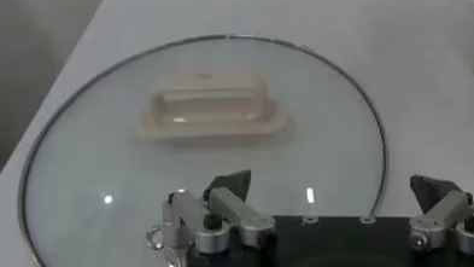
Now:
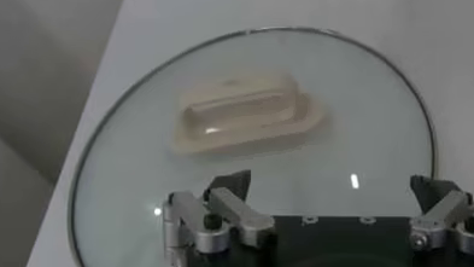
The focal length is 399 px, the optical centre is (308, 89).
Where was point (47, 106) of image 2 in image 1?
[7, 83]
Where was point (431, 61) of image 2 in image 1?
[394, 88]
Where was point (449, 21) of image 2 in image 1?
[415, 55]
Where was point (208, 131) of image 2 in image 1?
[176, 120]
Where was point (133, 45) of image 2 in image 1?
[112, 31]
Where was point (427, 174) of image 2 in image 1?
[376, 188]
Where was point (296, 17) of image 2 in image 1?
[275, 30]
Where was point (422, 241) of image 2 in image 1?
on the gripper
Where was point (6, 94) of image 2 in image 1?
out of view
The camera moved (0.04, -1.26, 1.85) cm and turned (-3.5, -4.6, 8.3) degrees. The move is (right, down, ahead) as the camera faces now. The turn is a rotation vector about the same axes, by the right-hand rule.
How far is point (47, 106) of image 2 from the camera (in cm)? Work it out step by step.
In image 1: (7, 83)
Lens distortion: small
Corrected for the turn = (7, 83) rotated by (3.5, 4.6, -8.3) degrees = (55, 99)
Shift in x = 55 - 47 = 8 px, too small to triangulate
Depth by eye ≈ 70.4 cm
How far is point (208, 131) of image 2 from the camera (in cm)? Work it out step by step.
In image 1: (176, 120)
Lens distortion: small
Corrected for the turn = (176, 120) rotated by (3.5, 4.6, -8.3) degrees = (215, 111)
Shift in y = 111 - 131 = -20 px
Pixels from centre = 111 - 89 = 22 px
Depth = (focal length × move down - pixels from centre × move ahead) / shift = (399 × (-1.26) - 22 × 1.85) / (-20) = (-502.74 - 40.7) / (-20) = -543.44 / (-20) = 27.2 cm
